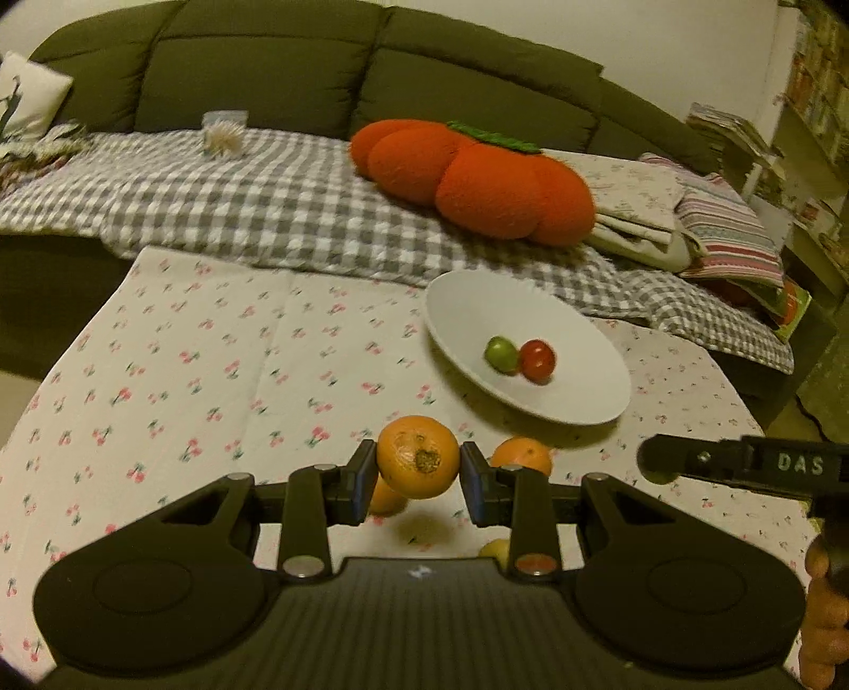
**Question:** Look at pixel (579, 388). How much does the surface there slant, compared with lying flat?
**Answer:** approximately 23°

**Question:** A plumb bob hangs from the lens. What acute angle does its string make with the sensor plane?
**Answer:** approximately 36°

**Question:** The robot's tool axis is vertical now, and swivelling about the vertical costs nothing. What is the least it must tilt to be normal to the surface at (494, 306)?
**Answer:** approximately 32°

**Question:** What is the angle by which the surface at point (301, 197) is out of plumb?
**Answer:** approximately 72°

